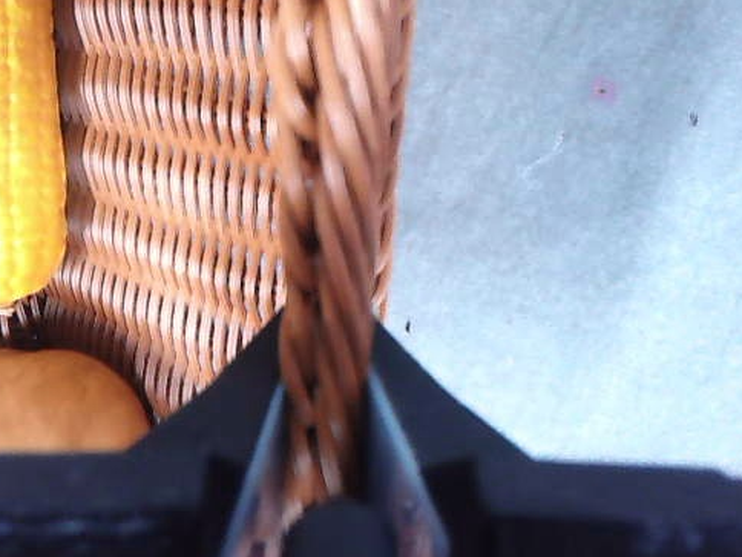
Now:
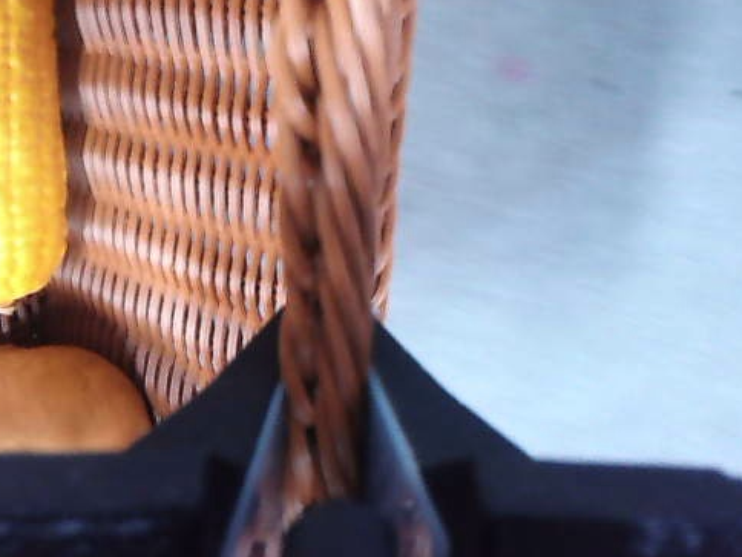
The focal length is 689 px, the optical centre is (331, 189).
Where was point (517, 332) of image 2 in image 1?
[561, 353]
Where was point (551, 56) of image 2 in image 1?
[637, 80]
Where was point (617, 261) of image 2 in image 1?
[673, 295]
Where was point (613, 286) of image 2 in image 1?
[666, 319]
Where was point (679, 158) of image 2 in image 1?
out of view
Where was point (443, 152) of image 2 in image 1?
[512, 164]
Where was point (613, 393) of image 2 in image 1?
[650, 425]
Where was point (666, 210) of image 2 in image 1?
[730, 250]
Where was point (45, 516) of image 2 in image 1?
on the gripper
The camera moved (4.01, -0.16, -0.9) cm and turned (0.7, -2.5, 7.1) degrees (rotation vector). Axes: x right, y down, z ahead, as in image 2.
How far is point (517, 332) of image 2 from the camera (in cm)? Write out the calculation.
Same point in image 1: (561, 353)
Lens distortion: small
With the camera's turn undone = (561, 353) rotated by (-0.7, 2.5, -7.1) degrees = (615, 332)
Parallax in x = 615 - 517 = 98 px
Pixels from centre = 615 - 331 = 284 px
Depth = (focal length * move right - pixels from centre * move ahead) / parallax = (689 * 4.01 - 284 * (-0.9)) / 98 = (2762.89 - (-255.6)) / 98 = 3018.49 / 98 = 30.8 cm
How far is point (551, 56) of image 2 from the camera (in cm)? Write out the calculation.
Same point in image 1: (637, 80)
Lens distortion: small
With the camera's turn undone = (637, 80) rotated by (-0.7, 2.5, -7.1) degrees = (657, 47)
Parallax in x = 657 - 551 = 106 px
Pixels from centre = 657 - 331 = 326 px
Depth = (focal length * move right - pixels from centre * move ahead) / parallax = (689 * 4.01 - 326 * (-0.9)) / 106 = (2762.89 - (-293.4)) / 106 = 3056.29 / 106 = 28.8 cm
